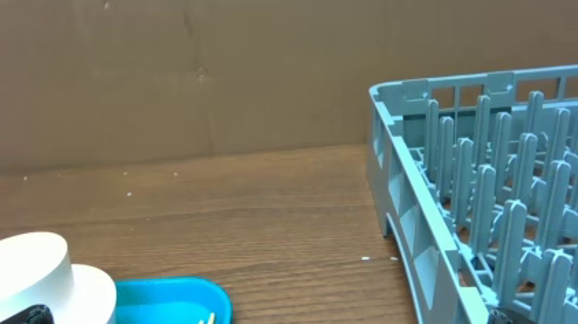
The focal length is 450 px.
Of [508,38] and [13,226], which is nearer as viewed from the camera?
[13,226]

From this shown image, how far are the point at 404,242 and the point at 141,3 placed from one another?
43.4 centimetres

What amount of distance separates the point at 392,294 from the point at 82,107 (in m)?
0.488

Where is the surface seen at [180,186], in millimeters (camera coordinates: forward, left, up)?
(573, 142, -32)

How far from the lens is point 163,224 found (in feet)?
1.617

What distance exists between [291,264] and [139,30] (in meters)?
0.366

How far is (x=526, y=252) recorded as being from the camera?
1.083 ft

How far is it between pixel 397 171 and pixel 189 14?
0.343m

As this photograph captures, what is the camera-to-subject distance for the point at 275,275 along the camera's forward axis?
39.9cm

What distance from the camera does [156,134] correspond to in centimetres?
63.3

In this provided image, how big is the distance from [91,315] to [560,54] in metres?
0.615

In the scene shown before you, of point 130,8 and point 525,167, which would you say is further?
point 130,8

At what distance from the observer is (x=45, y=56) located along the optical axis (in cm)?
58.3

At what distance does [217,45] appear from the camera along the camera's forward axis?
579mm

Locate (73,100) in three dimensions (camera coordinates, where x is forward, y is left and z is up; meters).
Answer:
(0.610, 0.304, 0.087)

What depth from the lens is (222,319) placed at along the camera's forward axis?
34.2cm

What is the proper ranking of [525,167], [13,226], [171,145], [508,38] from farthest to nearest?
[171,145] → [508,38] → [13,226] → [525,167]

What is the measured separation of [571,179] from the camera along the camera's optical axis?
0.424 m

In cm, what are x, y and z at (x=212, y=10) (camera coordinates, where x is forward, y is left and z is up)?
(55.9, 9.7, 19.2)

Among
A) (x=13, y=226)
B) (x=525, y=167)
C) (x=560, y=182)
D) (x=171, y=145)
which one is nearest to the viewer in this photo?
(x=560, y=182)

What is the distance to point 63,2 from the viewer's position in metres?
0.552

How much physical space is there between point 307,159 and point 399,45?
18.9 cm

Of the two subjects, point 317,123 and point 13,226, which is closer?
point 13,226
